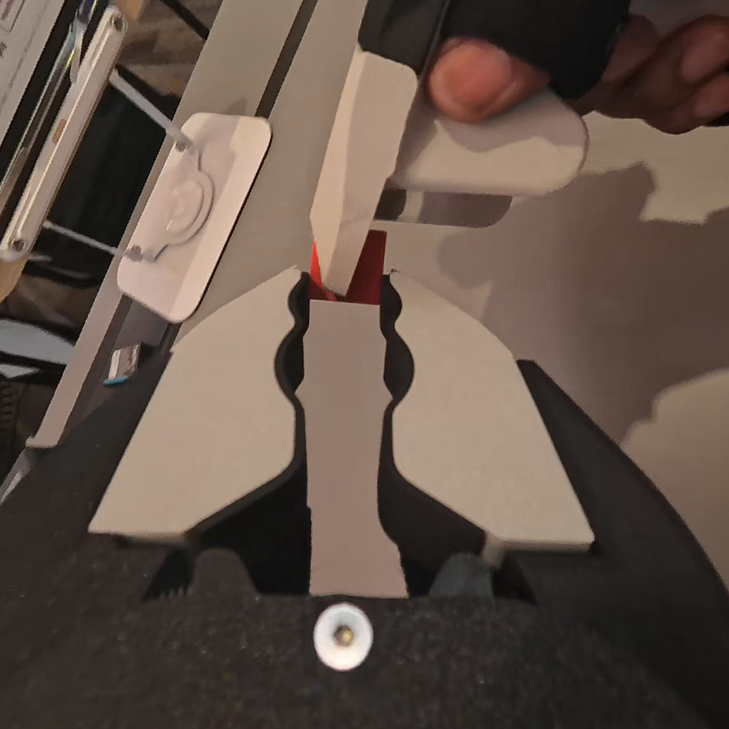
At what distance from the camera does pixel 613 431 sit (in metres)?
0.27

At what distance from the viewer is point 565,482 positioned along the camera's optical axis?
0.244ft

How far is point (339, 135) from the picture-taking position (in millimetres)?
103

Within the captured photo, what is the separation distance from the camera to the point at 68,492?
0.07 metres

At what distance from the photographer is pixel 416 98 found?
10.3 centimetres

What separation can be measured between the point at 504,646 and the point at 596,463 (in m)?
0.04

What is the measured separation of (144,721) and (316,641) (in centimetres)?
1.7

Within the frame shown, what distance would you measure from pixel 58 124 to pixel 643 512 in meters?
0.44

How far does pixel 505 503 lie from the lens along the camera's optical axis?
0.07 metres

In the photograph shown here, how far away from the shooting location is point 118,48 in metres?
0.34

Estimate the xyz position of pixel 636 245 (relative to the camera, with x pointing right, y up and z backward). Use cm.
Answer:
(15.7, 7.2, -27.3)

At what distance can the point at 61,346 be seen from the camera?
154.6cm

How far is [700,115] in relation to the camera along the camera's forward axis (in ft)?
0.44

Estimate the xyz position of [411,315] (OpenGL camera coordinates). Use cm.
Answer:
(1.0, 1.3, -10.8)

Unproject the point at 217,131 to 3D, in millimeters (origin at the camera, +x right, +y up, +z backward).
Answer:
(-166, 266, -495)
